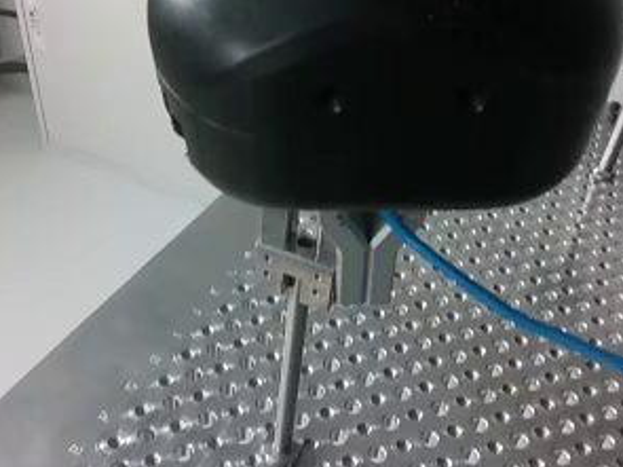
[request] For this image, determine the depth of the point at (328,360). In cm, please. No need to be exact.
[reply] 35
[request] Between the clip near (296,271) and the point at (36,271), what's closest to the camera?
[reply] clip near (296,271)
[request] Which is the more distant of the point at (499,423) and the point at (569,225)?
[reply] point at (569,225)
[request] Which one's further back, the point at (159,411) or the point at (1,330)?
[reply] point at (1,330)
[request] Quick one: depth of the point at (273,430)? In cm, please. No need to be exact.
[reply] 30
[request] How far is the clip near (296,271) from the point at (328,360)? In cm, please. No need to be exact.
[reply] 14
